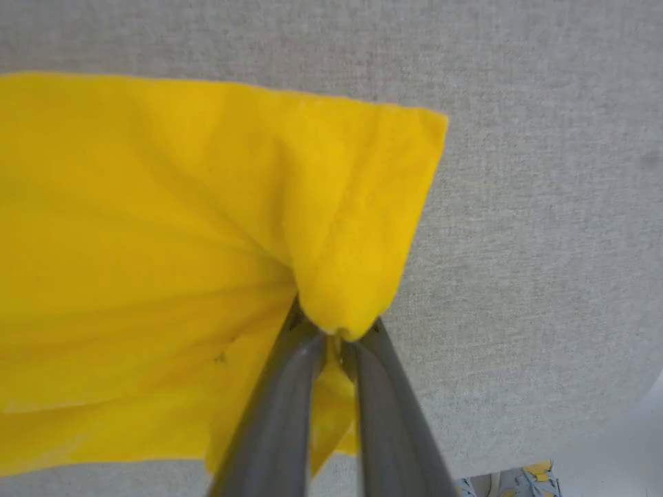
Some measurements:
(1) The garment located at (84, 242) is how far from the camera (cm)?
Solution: ~10.4 centimeters
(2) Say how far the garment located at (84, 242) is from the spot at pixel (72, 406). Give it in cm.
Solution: ~6.2 centimeters
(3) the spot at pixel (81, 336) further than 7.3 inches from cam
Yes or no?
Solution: no
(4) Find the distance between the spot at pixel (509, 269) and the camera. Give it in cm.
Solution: ~14.2 centimeters
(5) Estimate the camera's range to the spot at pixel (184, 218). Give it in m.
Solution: ~0.105 meters
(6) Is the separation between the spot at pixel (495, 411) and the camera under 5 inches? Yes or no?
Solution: no
